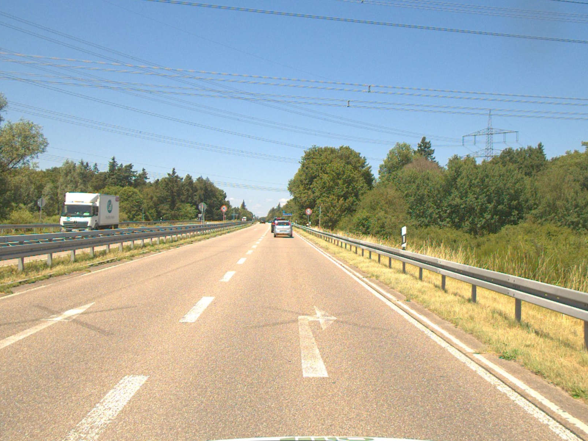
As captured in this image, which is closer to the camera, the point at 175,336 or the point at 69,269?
the point at 175,336

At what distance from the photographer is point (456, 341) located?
7.75 metres

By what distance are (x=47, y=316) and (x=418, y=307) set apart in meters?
6.33

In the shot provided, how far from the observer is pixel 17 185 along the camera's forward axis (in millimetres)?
64369

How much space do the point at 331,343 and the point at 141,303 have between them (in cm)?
466

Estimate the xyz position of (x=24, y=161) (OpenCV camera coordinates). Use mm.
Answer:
(-26957, -5650, 59471)

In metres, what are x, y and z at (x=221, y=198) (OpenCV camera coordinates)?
(-8.86, -2.55, 72.97)

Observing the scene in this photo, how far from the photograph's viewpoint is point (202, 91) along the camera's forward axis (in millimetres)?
45858

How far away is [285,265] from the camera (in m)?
20.1

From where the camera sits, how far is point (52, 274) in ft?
50.8

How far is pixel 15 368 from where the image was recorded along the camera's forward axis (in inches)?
240

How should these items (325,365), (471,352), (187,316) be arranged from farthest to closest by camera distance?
1. (187,316)
2. (471,352)
3. (325,365)

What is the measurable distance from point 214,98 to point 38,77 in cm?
1277

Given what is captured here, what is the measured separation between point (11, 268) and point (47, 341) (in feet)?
34.1

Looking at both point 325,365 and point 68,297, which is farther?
point 68,297

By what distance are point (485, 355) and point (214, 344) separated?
10.7 ft

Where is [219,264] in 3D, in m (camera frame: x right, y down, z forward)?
(-2.57, 1.43, 20.39)

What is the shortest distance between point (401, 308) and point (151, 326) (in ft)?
14.7

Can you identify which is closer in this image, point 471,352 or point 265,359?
point 265,359

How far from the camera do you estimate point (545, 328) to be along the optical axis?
8.55m

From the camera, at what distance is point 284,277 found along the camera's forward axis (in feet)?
53.0

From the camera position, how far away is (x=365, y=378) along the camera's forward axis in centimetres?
584

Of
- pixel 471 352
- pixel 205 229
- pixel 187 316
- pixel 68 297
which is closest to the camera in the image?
pixel 471 352
